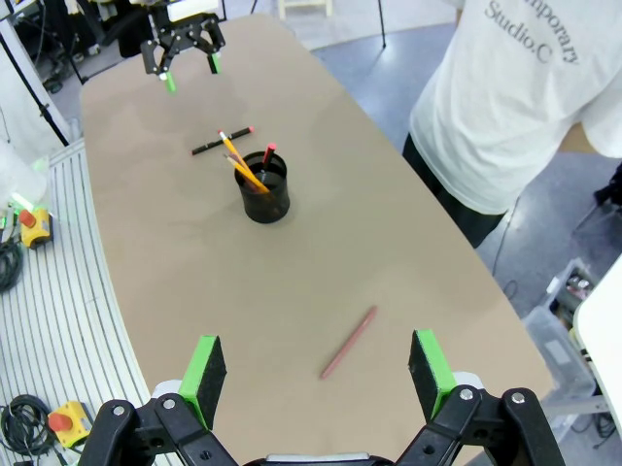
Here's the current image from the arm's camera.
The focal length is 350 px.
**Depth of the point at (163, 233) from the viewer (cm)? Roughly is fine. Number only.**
60

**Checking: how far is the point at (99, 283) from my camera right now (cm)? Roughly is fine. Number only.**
69

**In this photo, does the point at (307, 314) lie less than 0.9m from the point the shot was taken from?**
yes

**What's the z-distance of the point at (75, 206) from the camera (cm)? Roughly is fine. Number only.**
78

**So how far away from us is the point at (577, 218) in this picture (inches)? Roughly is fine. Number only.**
68

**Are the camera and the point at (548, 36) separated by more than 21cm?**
yes

